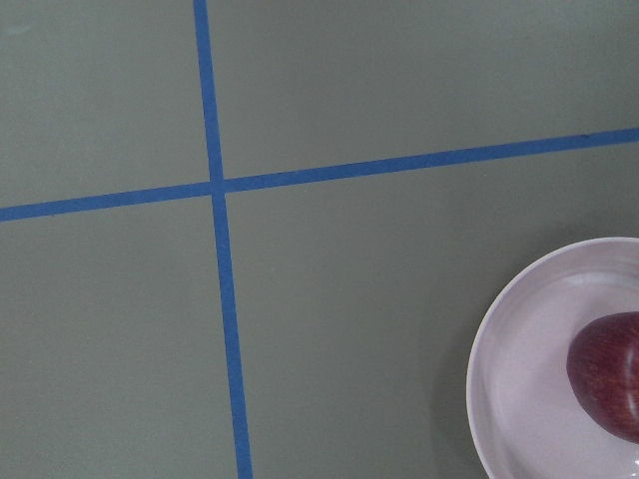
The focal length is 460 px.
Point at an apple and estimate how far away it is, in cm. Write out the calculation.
Position in the image: (609, 375)
Edges: (602, 317), (602, 427)
Span in the image = 427 − 317 = 110 px
Real span ≈ 6.5 cm
Depth = focal length × real span ÷ span in the image = 460 × 6.5 ÷ 110 = 27.2 cm
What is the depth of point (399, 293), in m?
0.329
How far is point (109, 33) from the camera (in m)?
0.356
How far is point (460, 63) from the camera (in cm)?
34.2
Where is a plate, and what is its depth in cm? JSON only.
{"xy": [519, 369], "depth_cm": 31.5}
